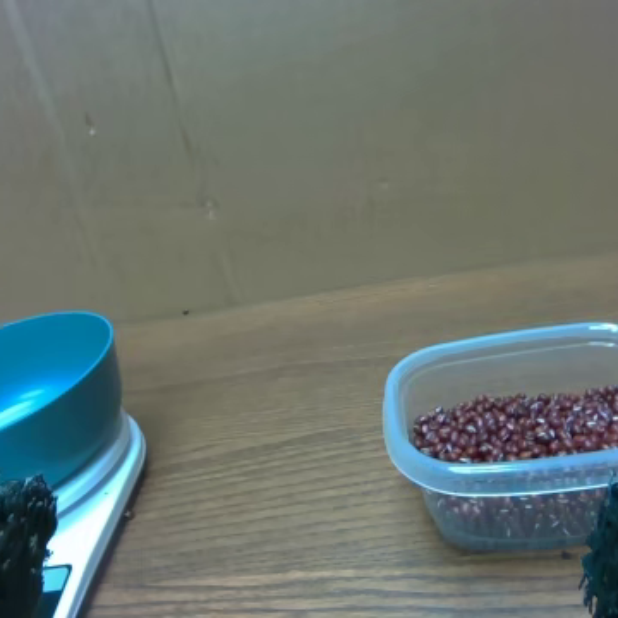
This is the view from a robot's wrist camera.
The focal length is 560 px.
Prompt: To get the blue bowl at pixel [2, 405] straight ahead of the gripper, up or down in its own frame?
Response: Go down.

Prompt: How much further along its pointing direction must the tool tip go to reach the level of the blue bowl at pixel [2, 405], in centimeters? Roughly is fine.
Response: 28cm forward.

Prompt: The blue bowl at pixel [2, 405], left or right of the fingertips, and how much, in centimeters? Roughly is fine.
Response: 25cm left.

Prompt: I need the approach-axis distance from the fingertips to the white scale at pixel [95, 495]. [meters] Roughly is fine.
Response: About 0.20m along the axis.

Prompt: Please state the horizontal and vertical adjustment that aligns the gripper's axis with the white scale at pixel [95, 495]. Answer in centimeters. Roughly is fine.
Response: It's 15cm left and 19cm down.

